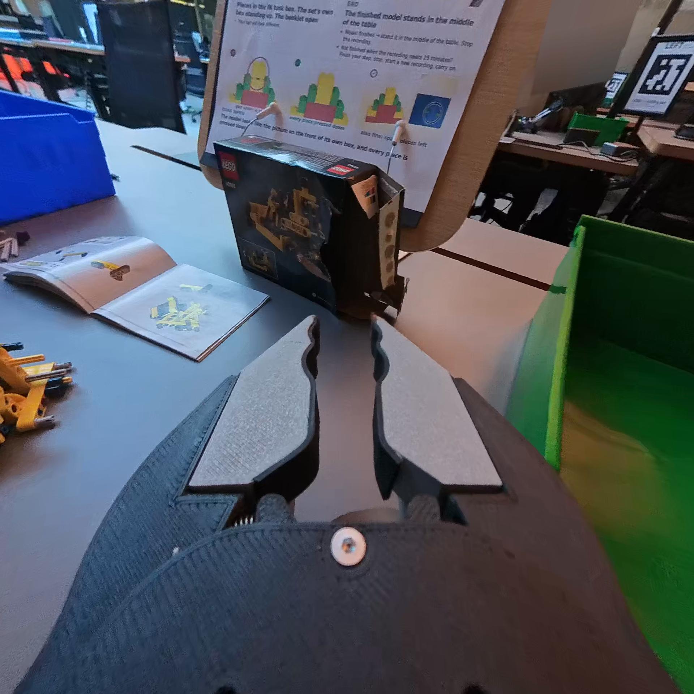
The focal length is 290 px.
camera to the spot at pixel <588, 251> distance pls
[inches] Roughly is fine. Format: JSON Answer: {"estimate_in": 10}
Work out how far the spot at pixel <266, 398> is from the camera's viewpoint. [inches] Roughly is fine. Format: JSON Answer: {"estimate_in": 3}
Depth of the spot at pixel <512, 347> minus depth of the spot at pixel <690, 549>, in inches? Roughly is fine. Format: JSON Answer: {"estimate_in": 4}
